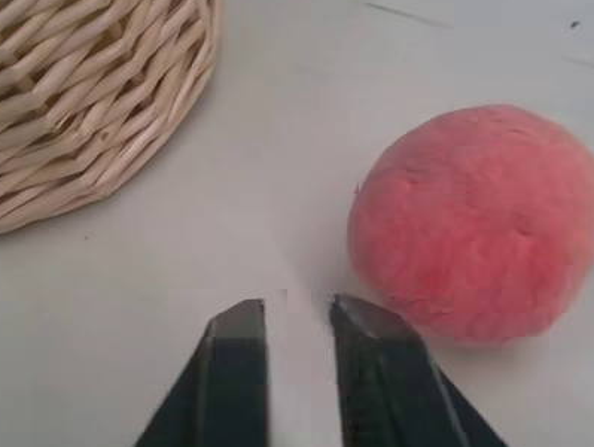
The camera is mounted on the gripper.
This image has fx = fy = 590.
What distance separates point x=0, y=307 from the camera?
roughly 0.196 m
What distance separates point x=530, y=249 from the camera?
roughly 0.137 m
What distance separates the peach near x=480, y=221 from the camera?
roughly 0.138 m
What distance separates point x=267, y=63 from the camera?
roughly 0.251 m
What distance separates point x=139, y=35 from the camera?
roughly 0.188 m
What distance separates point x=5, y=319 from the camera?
roughly 0.193 m
